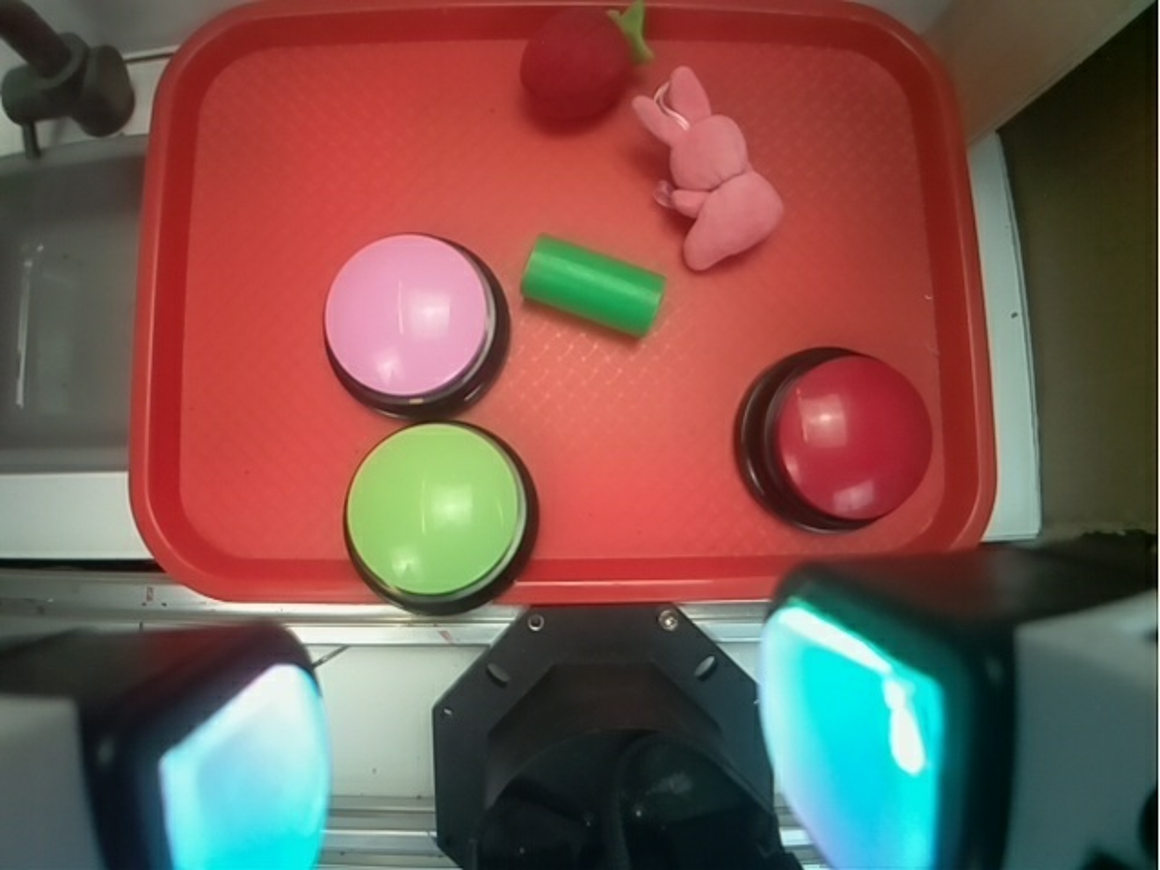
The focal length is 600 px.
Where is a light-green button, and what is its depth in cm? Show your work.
Location: (437, 506)
Opposite edges: (439, 423), (439, 613)
Size in the image = 613 - 423 = 190 px
True size: about 7.8 cm
Distance from the camera = focal length * true size / size in the image = 600 * 7.8 / 190 = 24.6 cm
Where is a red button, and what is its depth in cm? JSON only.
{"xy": [849, 435], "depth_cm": 24.3}
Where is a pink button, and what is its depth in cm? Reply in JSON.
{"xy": [415, 316], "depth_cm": 25.2}
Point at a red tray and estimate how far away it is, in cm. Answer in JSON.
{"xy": [236, 162], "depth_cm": 28.8}
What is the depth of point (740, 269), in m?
0.287
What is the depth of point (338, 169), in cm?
28.8
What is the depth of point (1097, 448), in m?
0.255
